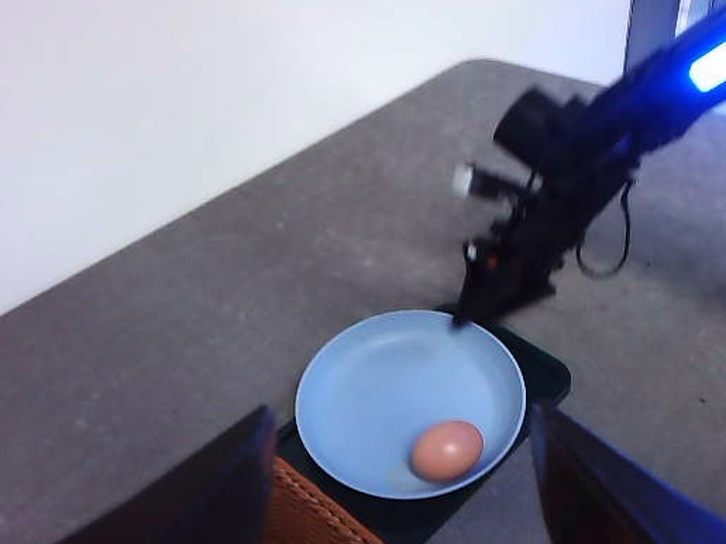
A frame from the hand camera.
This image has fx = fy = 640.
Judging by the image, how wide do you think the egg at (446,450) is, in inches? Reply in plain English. The width across the egg at (446,450) works out to 2.3 in.
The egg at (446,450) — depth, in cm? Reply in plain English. From the viewpoint of this photo, the egg at (446,450) is 50.9 cm away.
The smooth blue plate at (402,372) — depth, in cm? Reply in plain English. The distance from the camera to the smooth blue plate at (402,372) is 62.0 cm.
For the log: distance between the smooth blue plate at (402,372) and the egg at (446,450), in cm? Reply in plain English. The Euclidean distance from the smooth blue plate at (402,372) to the egg at (446,450) measures 12.4 cm.
